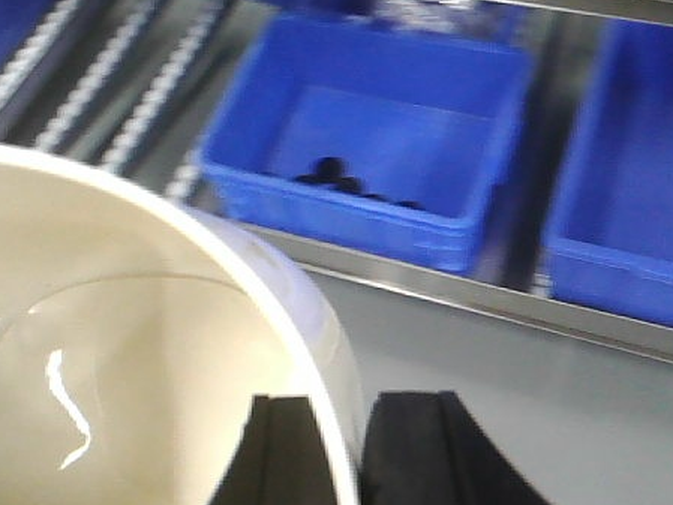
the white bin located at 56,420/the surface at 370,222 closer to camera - the white bin located at 56,420
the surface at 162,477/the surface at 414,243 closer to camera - the surface at 162,477
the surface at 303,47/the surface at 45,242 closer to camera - the surface at 45,242
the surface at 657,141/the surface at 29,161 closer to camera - the surface at 29,161
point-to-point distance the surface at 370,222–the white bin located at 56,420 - 98cm
